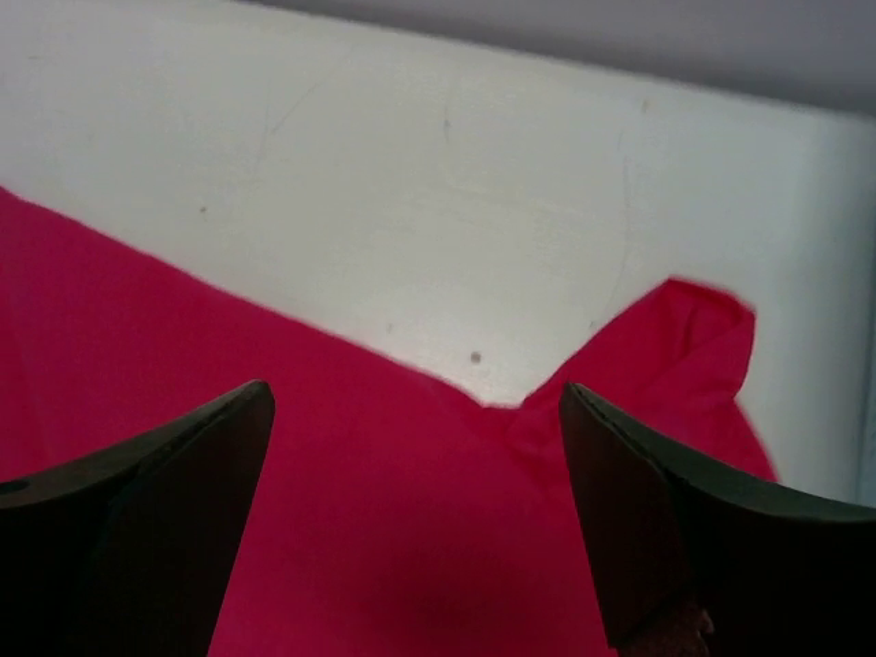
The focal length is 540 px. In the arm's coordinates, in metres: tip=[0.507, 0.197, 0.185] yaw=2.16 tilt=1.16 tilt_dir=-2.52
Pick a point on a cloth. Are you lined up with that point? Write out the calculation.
Cloth: pixel (412, 530)
Going straight down, the gripper lands at: (449, 442)
Error right in the picture ≈ -0.019 m
Error up in the picture ≈ -0.047 m
Picture right, in the arm's axes = (cos(yaw), sin(yaw)) = (cos(2.16), sin(2.16)) = (-0.556, 0.831)
Picture up, in the arm's axes = (-sin(yaw), cos(yaw)) = (-0.831, -0.556)
Move = error right × picture right + error up × picture up = -0.019 × (-0.556, 0.831) + (-0.047) × (-0.831, -0.556) = (0.050, 0.010) m
Target = tip + move = (0.507, 0.197) + (0.050, 0.010) = (0.557, 0.207) m
Length of the move = √(0.050² + 0.010²) = 0.051 m
Lined up (within 0.02 m)? 0.051 ≥ 0.02, so no
